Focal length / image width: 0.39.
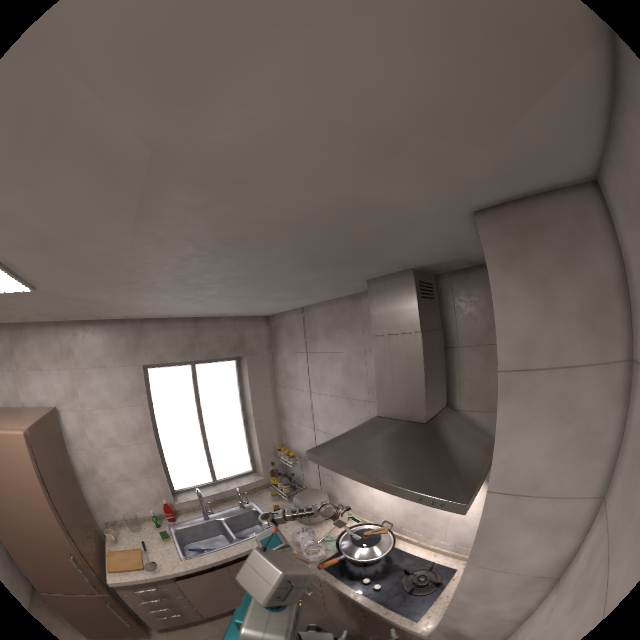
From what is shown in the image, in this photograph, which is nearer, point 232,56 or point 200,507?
point 232,56

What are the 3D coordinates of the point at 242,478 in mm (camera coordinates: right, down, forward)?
(-736, 1506, 1952)

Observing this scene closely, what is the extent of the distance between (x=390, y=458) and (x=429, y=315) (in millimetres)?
602

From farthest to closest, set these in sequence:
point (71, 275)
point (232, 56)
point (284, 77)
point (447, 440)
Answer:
point (447, 440), point (71, 275), point (284, 77), point (232, 56)

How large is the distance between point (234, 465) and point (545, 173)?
267.2 centimetres

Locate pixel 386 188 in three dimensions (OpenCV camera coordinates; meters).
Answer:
(0.112, -0.221, 0.367)

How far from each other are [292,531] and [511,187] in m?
2.12

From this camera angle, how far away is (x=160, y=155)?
8.43 inches

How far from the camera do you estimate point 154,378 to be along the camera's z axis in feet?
5.47

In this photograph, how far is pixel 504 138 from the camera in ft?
0.67

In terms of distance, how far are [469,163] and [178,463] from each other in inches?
97.86

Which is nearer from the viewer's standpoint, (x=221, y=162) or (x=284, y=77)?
(x=284, y=77)

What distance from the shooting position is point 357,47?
11.6cm

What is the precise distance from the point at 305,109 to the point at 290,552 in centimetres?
145.6

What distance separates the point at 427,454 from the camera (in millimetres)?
753

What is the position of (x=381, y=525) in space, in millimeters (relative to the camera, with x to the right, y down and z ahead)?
(394, 1315, 1176)

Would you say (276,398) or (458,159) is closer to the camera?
(458,159)

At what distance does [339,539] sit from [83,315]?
6.931 feet

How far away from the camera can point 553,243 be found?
0.31m

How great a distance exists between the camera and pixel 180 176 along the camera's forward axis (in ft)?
0.88

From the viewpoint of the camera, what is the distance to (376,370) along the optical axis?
106.6 cm

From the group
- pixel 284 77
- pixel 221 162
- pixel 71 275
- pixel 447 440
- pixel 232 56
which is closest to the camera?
pixel 232 56

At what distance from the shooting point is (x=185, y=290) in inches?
36.32
